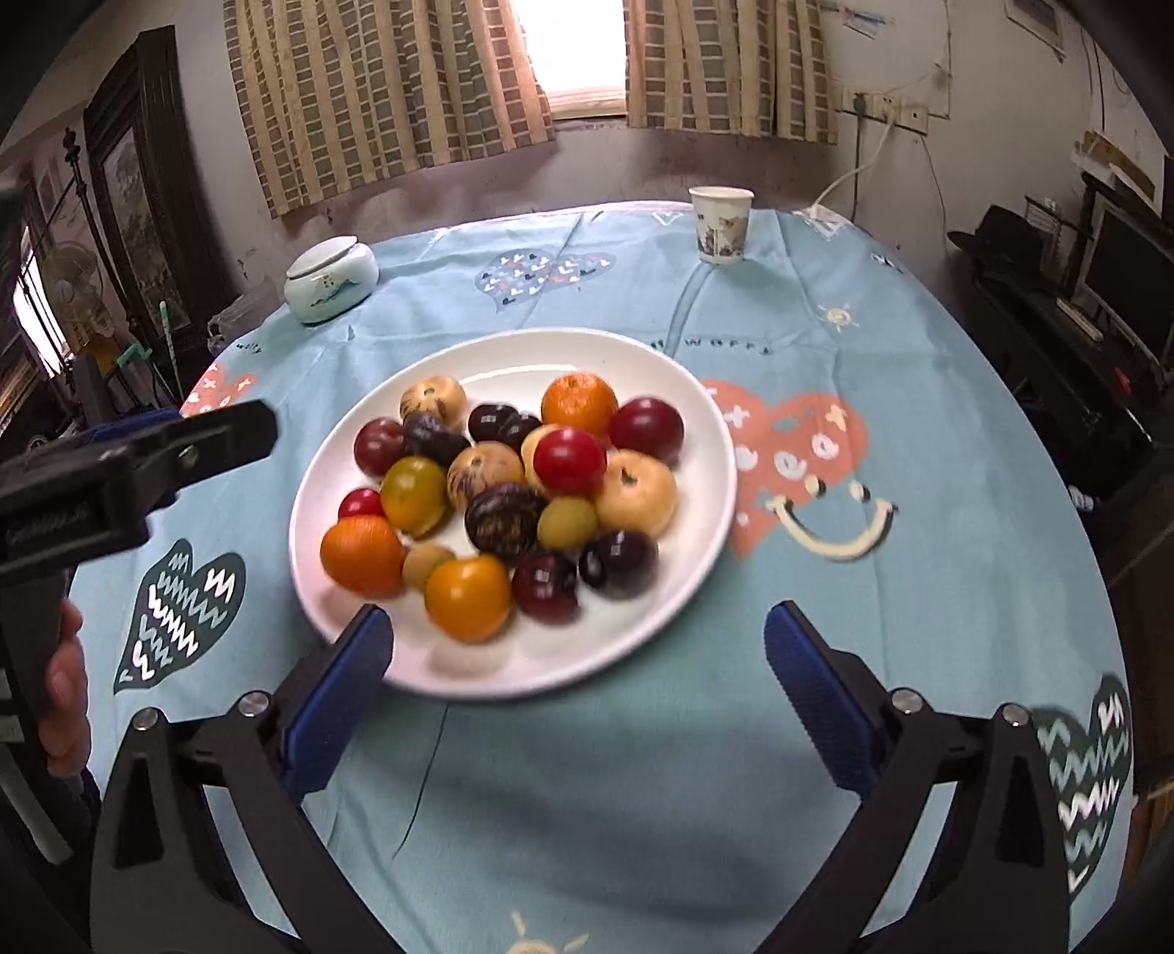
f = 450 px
### Which of the two, the paper cup or the shiny red tomato located at <569, 459>, is wider in reality?
paper cup

### To end up at the shiny red tomato located at <569, 459>, does the paper cup have to move farther from the camera or closer to it?
closer

### When the white plate located at <532, 657> is moved to the paper cup, does it go right or left in the photo?
right

